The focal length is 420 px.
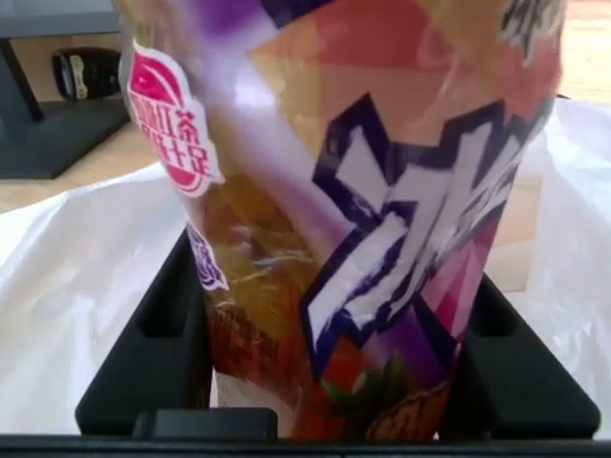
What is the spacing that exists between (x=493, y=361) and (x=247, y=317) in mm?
45

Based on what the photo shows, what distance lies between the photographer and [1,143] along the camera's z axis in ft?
1.362

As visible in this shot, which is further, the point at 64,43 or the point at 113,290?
the point at 64,43

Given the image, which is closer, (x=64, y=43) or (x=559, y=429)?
(x=559, y=429)

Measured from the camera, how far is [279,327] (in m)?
0.073

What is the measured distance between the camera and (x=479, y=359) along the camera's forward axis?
7.7 cm

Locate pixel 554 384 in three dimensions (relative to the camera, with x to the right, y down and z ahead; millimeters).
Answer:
(42, 27, 73)

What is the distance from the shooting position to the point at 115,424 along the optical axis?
0.064 m

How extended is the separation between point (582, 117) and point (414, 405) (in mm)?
140

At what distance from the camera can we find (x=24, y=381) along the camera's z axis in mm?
128

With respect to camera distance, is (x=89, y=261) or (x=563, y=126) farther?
(x=563, y=126)

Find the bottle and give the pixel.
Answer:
(360, 191)

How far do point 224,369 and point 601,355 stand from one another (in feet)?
0.393

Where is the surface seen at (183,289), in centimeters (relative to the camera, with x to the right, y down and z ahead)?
(-2.8, 1.4, 9.4)

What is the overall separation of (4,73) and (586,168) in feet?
1.673

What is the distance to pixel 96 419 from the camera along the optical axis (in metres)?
0.064

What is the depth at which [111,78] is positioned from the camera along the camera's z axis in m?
0.526

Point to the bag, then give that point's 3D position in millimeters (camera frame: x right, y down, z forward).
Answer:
(17, 305), at (-88, 24, 122)

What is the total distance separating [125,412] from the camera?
6.5 cm
